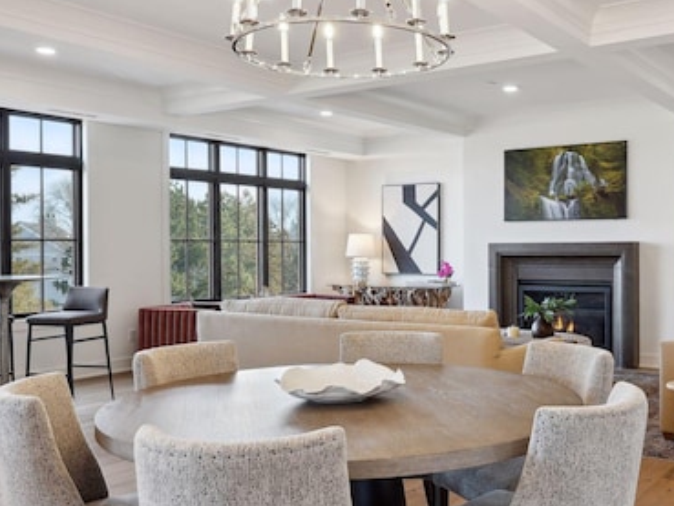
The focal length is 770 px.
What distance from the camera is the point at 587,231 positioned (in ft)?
24.5

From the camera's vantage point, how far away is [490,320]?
428cm

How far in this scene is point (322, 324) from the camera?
15.9 feet

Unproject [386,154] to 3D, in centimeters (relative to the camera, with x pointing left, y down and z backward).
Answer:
(-61, -121, -934)

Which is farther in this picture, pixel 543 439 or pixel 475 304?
pixel 475 304

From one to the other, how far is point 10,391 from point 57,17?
3.05 metres

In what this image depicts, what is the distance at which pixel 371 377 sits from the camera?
2.42 metres

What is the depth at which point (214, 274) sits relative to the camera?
8.30 meters

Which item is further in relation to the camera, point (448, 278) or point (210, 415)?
point (448, 278)

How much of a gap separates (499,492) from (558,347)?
0.68m

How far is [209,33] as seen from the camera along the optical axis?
5.10m

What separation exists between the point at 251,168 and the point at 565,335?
430 cm

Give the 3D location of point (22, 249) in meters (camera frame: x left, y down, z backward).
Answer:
(2.60, -0.04, -6.79)

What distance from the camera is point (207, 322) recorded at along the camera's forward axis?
5.59 metres

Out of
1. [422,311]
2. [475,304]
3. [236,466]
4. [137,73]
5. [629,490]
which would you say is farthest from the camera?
[475,304]

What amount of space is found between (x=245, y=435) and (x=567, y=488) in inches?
31.7

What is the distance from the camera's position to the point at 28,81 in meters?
6.07

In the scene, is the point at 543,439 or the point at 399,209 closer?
the point at 543,439

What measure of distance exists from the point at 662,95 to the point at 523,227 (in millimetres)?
2367

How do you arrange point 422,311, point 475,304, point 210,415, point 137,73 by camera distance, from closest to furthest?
point 210,415
point 422,311
point 137,73
point 475,304

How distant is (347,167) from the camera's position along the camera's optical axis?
32.5ft

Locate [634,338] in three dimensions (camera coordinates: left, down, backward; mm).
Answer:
(-2820, 819, -7003)

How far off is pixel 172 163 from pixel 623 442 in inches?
266
